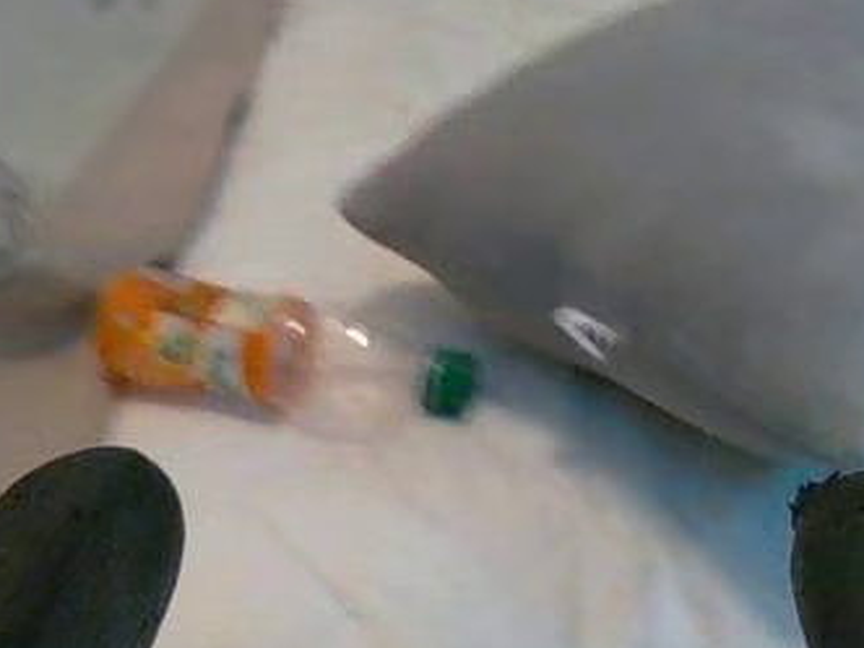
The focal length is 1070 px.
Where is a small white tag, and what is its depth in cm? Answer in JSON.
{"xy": [581, 329], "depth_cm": 40.6}
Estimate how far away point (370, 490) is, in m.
0.451
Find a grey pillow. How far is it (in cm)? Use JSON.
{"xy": [748, 193], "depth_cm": 37.8}
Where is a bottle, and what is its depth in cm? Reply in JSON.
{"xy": [274, 355], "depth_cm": 48.3}
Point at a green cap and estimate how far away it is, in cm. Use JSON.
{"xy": [454, 373], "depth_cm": 47.4}
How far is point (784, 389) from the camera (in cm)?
34.6
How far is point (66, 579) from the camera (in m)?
0.075
